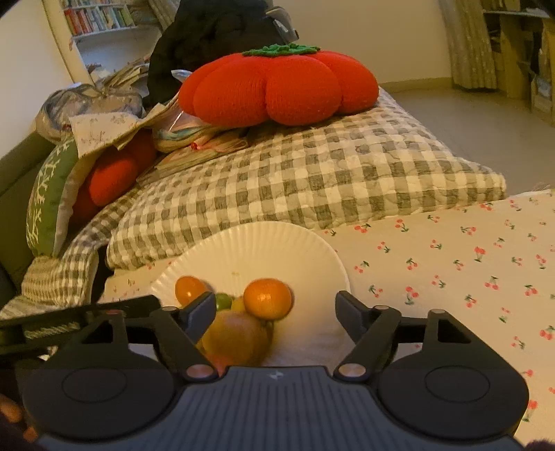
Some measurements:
What's the large orange mandarin near 266,298's width? Round it. Answer: 0.04 m
Compare the large orange mandarin near 266,298 with the green embroidered pillow near 62,174: which one is closer to the camera? Answer: the large orange mandarin
Can you measure the large orange mandarin near 266,298 to the grey checked quilt near 373,165? Round it. Answer: 0.18 m
